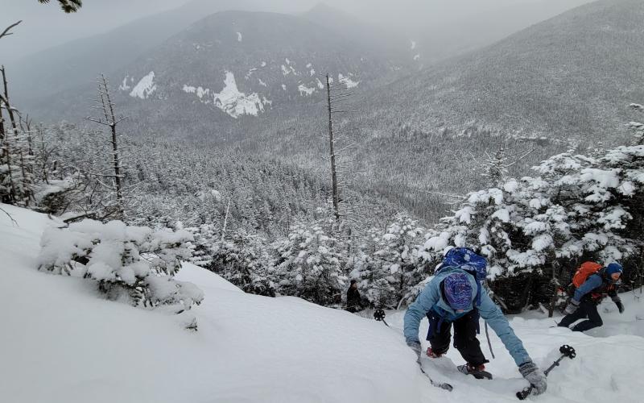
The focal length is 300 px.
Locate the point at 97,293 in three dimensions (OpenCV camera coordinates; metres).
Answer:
(-1.85, 0.76, 2.52)

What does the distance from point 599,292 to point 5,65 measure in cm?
1487

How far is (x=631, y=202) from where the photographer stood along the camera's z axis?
7.63 metres

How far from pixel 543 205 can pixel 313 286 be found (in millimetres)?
9214

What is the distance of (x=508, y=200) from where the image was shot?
8891 mm

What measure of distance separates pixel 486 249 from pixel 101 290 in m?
8.77

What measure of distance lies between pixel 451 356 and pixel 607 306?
17.2ft

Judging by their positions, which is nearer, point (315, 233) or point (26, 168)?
point (26, 168)

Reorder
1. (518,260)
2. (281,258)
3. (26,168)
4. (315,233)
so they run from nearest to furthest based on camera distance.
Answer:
1. (26,168)
2. (518,260)
3. (315,233)
4. (281,258)

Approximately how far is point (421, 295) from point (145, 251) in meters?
3.09

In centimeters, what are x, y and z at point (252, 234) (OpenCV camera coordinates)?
(-462, 216, 2023)

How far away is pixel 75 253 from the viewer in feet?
7.98

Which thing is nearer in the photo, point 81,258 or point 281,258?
point 81,258

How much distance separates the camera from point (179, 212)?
39469 mm

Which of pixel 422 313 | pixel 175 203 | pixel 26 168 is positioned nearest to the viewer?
pixel 422 313

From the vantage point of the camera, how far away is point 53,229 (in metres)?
2.55

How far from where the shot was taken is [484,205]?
9.25 m

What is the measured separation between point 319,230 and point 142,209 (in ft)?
68.5

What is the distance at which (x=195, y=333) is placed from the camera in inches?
106

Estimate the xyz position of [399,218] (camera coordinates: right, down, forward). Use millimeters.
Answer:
(3362, 749, 13195)

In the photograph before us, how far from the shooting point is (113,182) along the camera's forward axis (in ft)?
51.8

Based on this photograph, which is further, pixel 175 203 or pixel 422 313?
pixel 175 203

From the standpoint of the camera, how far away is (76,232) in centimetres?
258
